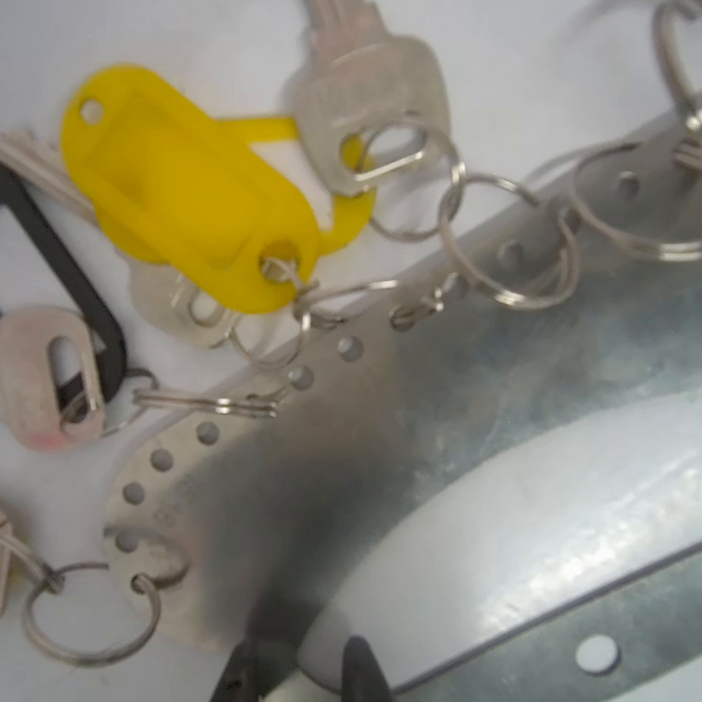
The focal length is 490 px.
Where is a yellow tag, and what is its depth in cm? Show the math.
Pixel: (200, 208)
Endpoints: (65, 114), (325, 251)
Size in pixels = sqrt((325 - 65)**2 + (251 - 114)**2) = 294 px
Physical size ~ 5.0 cm
Depth = focal length * physical size / size in pixels = 490 * 5.0 / 294 = 8.3 cm
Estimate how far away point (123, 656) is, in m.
0.102
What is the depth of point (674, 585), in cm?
9.1
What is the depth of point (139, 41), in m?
0.085
